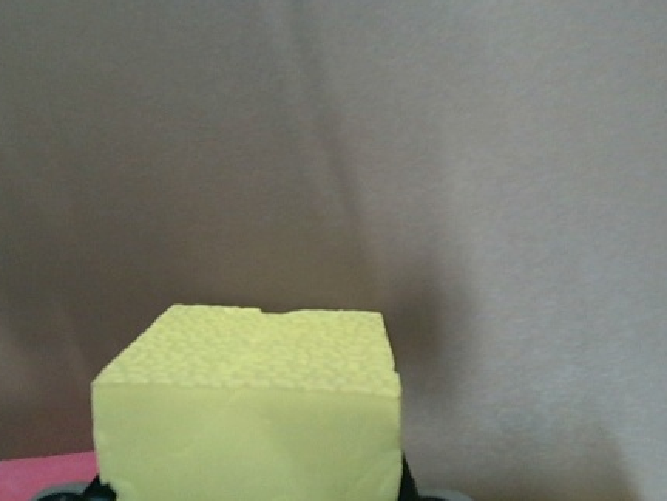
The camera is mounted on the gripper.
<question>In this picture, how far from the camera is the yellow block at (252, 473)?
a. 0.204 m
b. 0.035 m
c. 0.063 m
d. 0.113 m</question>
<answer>d</answer>
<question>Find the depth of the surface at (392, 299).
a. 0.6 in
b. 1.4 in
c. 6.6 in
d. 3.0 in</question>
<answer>c</answer>
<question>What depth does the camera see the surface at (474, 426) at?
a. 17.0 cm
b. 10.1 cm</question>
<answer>a</answer>
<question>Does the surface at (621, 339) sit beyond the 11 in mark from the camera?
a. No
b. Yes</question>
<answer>a</answer>
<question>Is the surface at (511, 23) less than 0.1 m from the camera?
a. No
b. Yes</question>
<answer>a</answer>
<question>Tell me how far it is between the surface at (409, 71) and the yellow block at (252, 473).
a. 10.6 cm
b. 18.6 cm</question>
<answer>a</answer>
